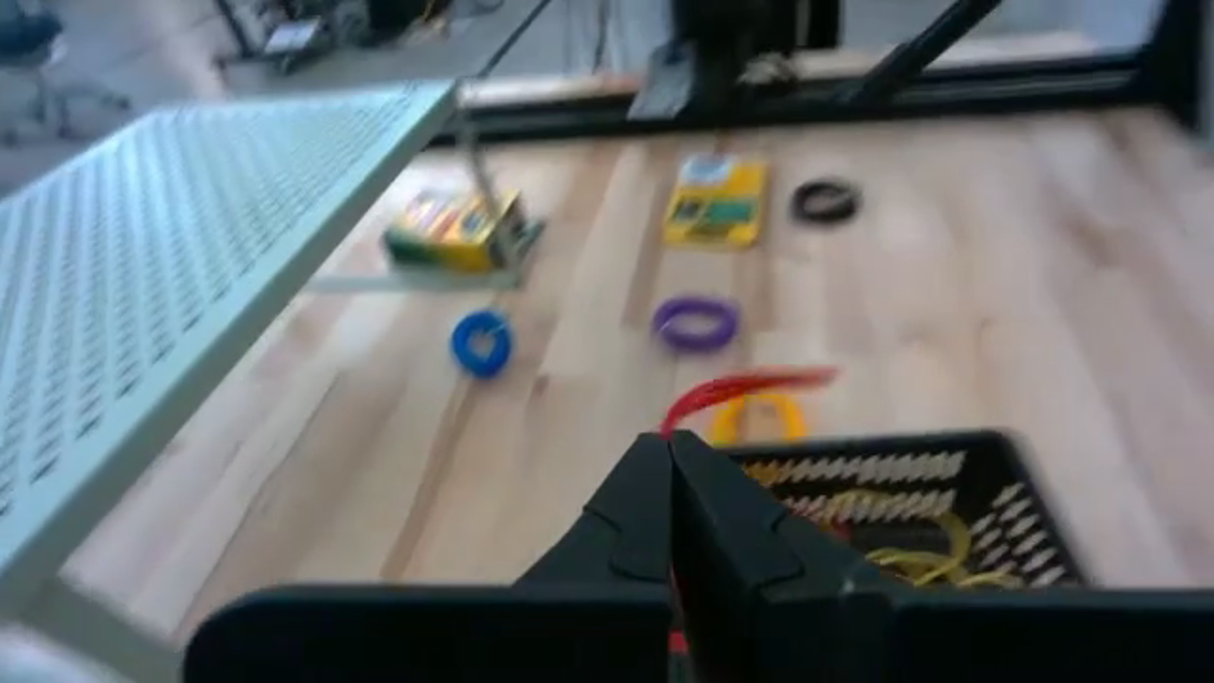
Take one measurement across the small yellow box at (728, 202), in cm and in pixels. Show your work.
Physical size ≈ 7.5 cm
Edge pixels: (672, 197), (763, 206)
Apparent size = √((763 - 672)² + (206 - 197)²) = 91 px
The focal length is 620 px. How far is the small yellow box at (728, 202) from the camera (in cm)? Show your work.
Distance = focal length × physical size / apparent size = 620 × 7.5 / 91 = 51.1 cm
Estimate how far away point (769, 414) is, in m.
0.343
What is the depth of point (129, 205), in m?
0.311
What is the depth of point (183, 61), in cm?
404.1
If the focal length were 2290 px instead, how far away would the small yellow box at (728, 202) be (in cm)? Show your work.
Distance = focal length × physical size / apparent size = 2290 × 7.5 / 91 = 188.7 cm
